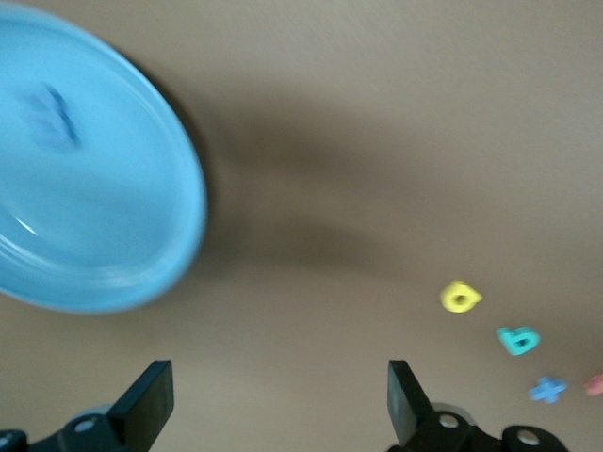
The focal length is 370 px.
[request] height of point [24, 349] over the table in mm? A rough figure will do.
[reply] Measured up from the table, point [24, 349] is at 0mm.
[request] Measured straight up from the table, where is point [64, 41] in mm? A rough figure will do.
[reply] Point [64, 41] is 18mm above the table.
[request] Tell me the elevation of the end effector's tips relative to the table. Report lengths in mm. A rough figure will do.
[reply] To bring its tips level with the table, the hand must descend 127mm.
